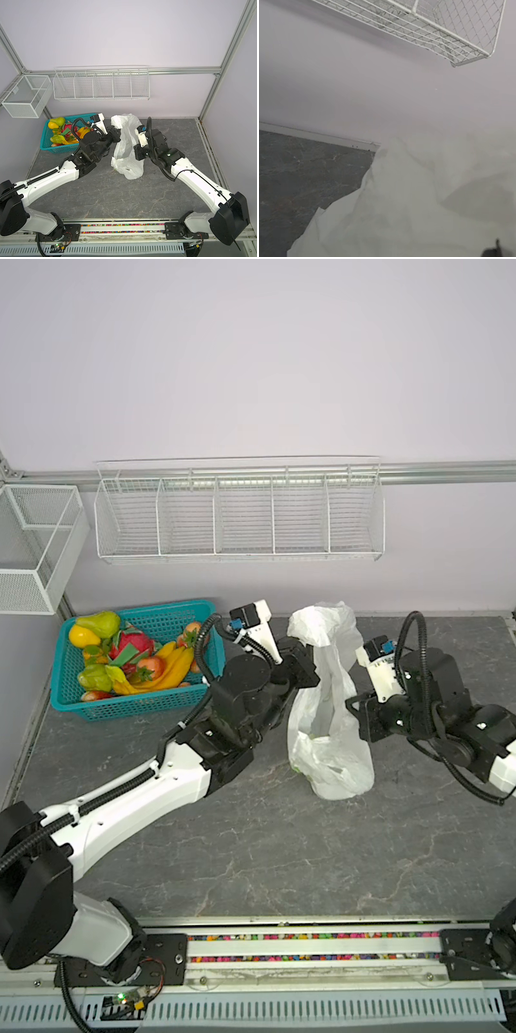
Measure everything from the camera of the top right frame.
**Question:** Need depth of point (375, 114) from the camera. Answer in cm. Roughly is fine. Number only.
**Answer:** 62

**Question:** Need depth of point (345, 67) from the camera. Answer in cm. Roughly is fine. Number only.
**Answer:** 54

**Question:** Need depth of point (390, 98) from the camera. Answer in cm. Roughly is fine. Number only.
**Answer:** 60

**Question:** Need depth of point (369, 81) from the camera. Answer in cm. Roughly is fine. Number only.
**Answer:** 57

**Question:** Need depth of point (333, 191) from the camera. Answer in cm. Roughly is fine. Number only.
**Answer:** 54

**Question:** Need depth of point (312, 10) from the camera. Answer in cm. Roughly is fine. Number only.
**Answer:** 47

